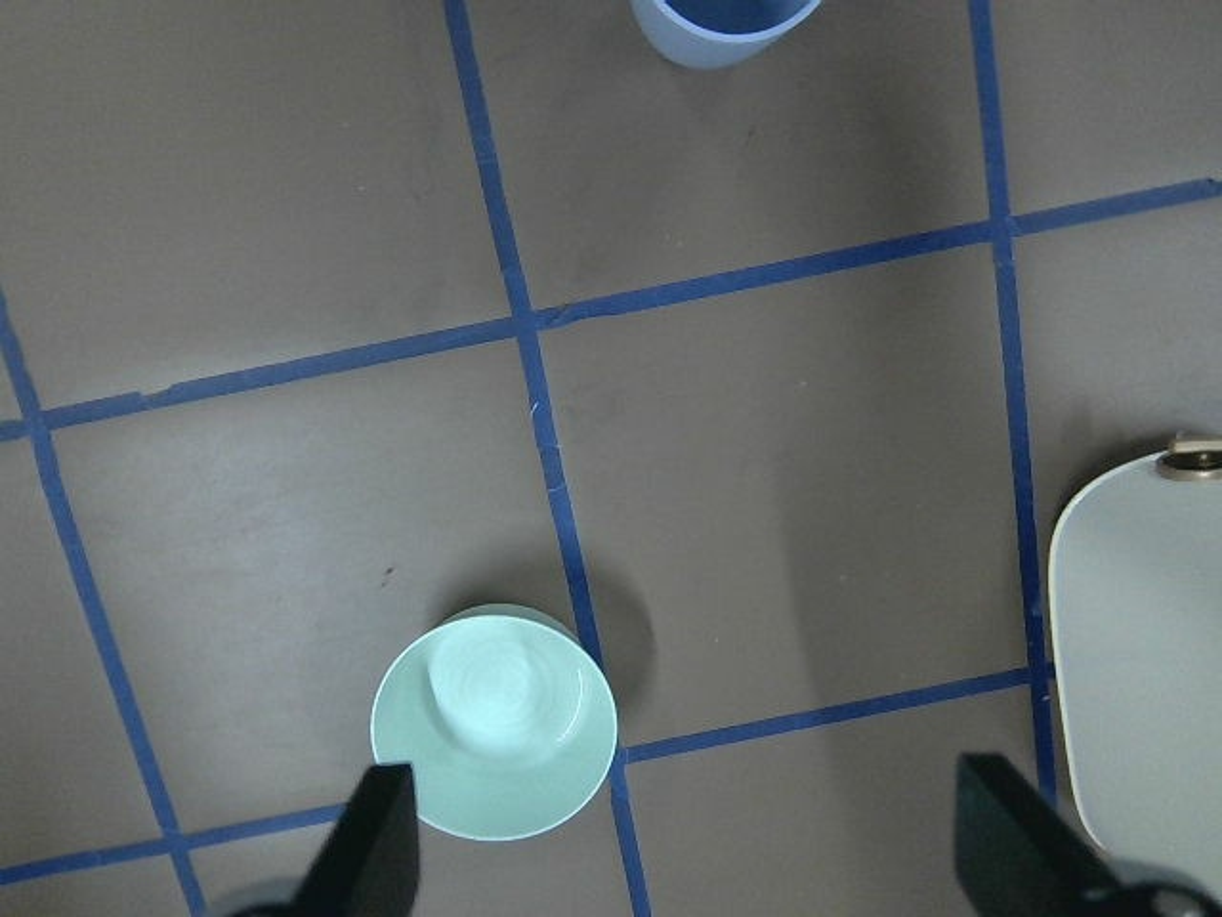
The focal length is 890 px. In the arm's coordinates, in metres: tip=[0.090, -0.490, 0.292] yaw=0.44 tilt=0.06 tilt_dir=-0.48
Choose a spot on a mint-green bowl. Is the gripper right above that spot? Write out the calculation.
Mint-green bowl: at (499, 707)
Where the gripper would land: (620, 484)
Error right in the image ≈ -0.066 m
Error up in the image ≈ -0.120 m
Image right, in the arm's axes = (cos(yaw), sin(yaw)) = (cos(0.44), sin(0.44)) = (0.905, 0.426)
Image up, in the arm's axes = (-sin(yaw), cos(yaw)) = (-0.426, 0.905)
Move = error right × image right + error up × image up = -0.066 × (0.905, 0.426) + (-0.120) × (-0.426, 0.905) = (-0.009, -0.137) m
Target = tip + move = (0.090, -0.490) + (-0.009, -0.137) = (0.081, -0.627) m
Length of the move = √((-0.009)² + (-0.137)²) = 0.137 m
Lined up (within 0.02 m)? 0.137 ≥ 0.02, so no
